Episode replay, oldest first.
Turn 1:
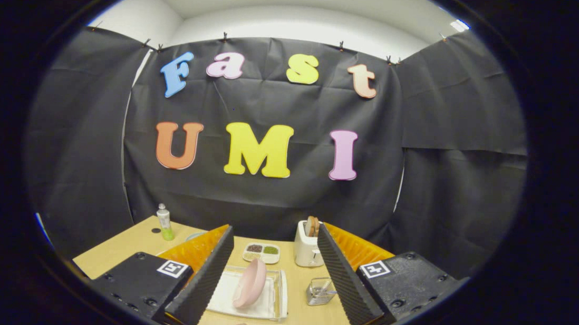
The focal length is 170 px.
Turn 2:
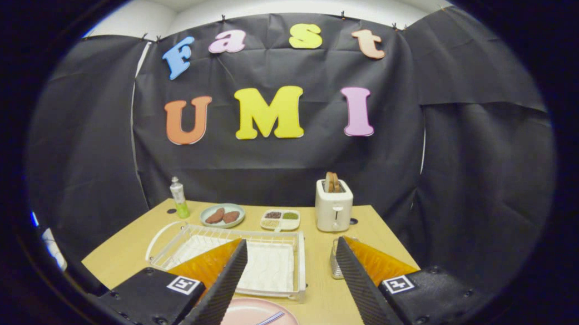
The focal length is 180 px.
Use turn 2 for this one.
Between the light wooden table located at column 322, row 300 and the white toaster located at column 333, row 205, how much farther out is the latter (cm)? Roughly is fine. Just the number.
31
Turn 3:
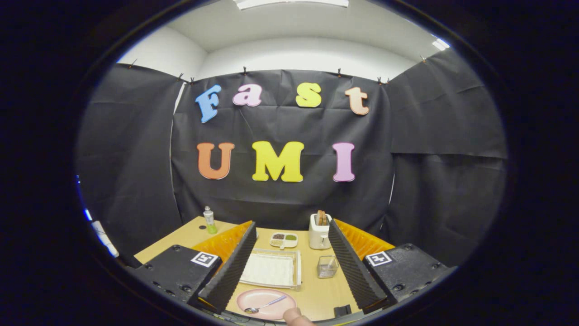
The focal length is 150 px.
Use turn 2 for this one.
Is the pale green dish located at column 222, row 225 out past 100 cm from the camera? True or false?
false
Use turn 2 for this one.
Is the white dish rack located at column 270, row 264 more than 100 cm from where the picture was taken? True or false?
false
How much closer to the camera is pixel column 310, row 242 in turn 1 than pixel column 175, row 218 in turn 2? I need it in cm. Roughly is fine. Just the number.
10
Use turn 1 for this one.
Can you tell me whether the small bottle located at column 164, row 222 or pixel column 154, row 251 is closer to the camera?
pixel column 154, row 251
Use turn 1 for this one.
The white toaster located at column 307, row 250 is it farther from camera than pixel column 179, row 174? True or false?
false
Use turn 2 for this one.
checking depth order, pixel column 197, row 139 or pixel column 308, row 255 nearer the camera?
pixel column 308, row 255
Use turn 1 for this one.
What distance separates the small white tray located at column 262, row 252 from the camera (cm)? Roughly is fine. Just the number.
65
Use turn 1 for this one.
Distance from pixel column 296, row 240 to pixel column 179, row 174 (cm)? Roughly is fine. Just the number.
74
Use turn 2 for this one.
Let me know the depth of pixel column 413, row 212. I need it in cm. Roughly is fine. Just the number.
89
